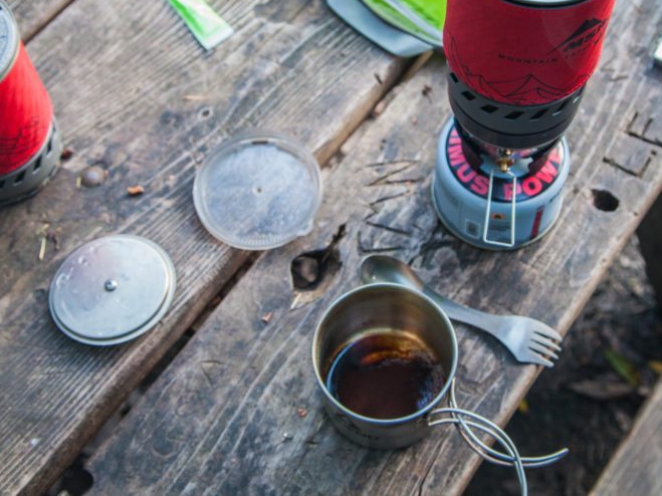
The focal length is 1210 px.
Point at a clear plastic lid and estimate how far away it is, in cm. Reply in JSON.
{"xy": [257, 192], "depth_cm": 91.6}
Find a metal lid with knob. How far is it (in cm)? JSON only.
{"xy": [112, 289], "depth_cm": 86.9}
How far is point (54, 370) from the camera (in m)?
0.845
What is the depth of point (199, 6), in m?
0.991
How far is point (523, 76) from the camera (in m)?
0.742
